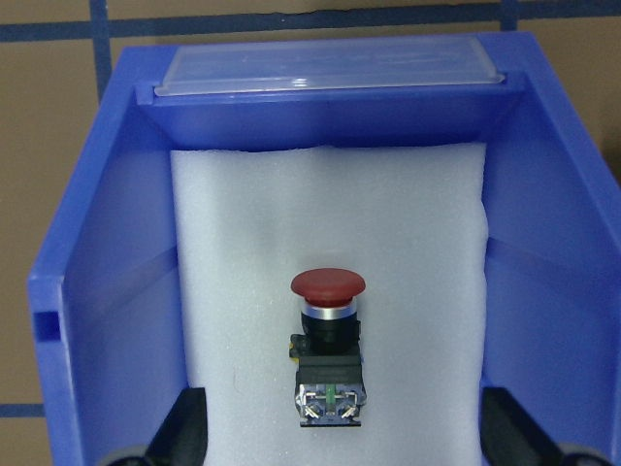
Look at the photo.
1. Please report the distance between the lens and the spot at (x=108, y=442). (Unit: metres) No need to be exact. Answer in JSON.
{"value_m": 0.17}
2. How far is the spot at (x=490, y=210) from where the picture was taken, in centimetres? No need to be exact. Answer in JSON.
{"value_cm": 24}
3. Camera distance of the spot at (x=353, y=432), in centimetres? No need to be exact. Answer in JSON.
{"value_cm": 27}
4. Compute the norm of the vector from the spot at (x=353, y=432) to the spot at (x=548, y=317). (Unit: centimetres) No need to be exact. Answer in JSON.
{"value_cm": 13}
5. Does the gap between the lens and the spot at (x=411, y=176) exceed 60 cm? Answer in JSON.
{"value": false}
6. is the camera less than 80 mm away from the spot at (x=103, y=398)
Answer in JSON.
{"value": false}
